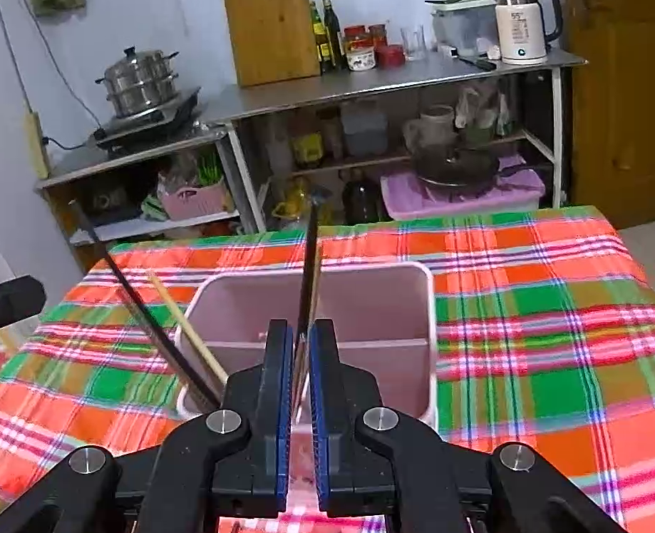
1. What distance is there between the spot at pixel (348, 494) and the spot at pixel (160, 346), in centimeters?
20.3 cm
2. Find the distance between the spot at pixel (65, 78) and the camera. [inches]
56.9 in
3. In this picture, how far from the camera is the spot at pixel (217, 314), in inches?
11.5 in
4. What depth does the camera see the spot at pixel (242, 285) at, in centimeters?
29.3 cm
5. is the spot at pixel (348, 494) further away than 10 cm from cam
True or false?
False
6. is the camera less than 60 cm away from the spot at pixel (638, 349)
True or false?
True
